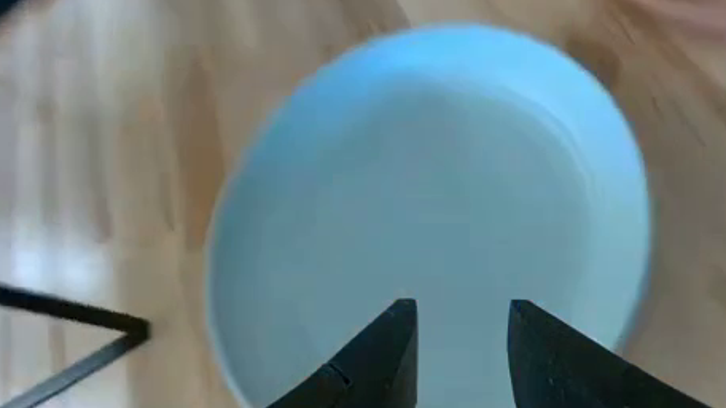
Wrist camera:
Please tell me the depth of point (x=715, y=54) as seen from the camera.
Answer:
21 cm.
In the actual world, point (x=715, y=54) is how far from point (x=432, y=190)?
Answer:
14 cm.
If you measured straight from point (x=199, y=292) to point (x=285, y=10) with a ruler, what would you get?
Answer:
19 cm.
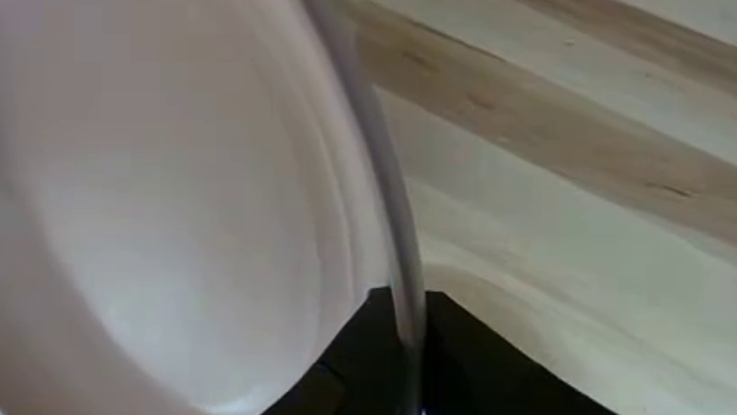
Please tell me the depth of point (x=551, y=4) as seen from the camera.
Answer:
26 cm.
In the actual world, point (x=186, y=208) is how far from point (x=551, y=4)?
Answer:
19 cm.
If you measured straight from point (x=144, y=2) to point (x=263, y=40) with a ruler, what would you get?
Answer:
4 cm.
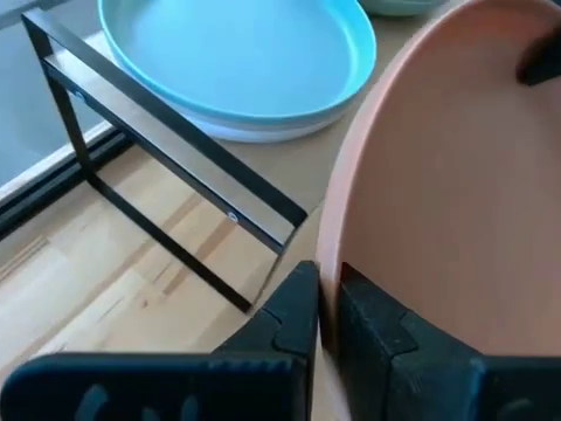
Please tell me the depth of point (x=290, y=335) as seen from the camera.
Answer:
6 cm.
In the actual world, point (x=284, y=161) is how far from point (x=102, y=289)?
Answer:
20 cm.
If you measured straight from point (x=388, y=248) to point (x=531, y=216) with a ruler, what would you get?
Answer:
8 cm.
